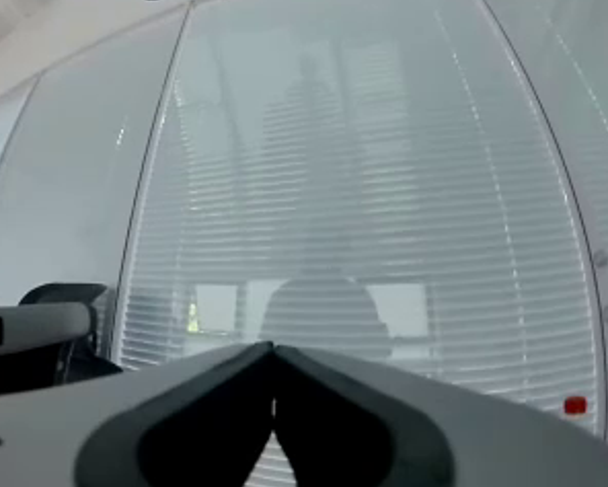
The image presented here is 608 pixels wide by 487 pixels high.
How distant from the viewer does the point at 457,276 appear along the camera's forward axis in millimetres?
591

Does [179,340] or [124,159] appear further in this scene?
[124,159]

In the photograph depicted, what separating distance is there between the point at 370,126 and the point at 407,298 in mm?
410

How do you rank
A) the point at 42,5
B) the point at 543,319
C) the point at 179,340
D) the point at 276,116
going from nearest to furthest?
the point at 543,319 < the point at 179,340 < the point at 276,116 < the point at 42,5

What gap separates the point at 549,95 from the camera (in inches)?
23.67

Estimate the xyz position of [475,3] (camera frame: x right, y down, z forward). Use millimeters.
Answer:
(536, -708, 711)

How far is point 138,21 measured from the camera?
3.656 feet

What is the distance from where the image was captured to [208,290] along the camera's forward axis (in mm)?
718

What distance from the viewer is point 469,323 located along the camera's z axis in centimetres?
56.5

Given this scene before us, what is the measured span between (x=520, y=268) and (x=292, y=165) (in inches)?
21.74

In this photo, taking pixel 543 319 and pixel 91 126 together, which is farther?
pixel 91 126

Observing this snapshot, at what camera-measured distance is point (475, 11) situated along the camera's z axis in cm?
70.5

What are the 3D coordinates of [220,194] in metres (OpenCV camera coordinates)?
(-0.214, -0.124, 0.773)

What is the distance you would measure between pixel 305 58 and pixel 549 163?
0.704 m

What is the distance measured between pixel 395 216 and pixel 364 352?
28.5cm

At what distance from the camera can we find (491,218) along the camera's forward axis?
594mm

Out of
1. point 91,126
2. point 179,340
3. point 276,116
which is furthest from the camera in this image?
point 91,126

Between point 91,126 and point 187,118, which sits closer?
point 187,118

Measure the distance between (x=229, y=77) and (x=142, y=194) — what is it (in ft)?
1.483

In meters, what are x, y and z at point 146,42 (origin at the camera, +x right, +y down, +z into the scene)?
(-0.665, -0.834, 1.049)

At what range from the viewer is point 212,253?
2.425 feet

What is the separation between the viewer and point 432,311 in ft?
1.937

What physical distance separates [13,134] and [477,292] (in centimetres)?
204.3
